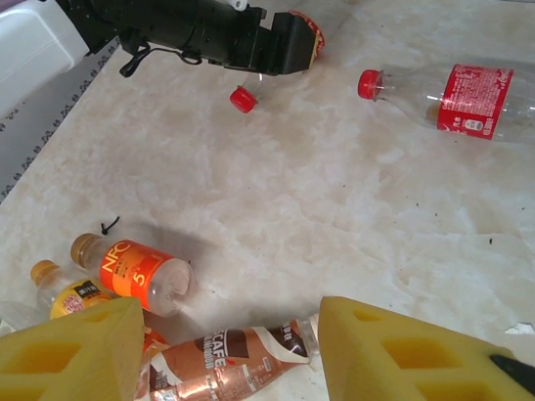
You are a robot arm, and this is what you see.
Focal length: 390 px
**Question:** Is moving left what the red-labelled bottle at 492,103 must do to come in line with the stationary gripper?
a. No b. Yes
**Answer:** b

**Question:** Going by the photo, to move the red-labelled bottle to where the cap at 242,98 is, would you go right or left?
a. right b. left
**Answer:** b

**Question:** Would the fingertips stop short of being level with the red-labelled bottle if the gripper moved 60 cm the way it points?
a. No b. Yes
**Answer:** a

